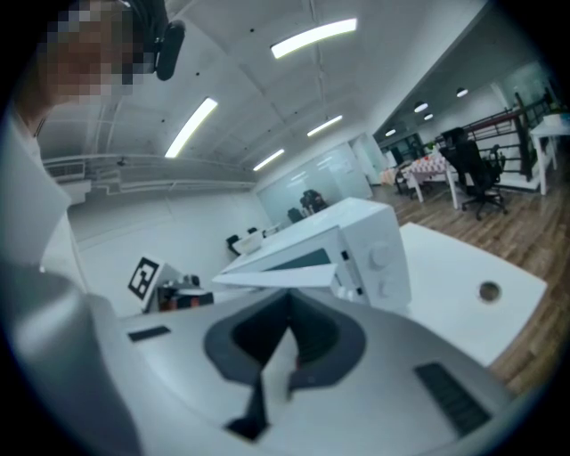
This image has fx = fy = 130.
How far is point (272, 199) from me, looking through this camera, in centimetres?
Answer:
546.5 centimetres
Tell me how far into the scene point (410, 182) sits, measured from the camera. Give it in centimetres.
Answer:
220.8 centimetres
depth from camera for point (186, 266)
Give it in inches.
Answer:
93.8 inches
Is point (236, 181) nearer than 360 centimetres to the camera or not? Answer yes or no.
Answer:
no
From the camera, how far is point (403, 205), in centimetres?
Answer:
252.0 centimetres
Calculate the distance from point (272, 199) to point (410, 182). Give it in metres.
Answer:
4.588 metres
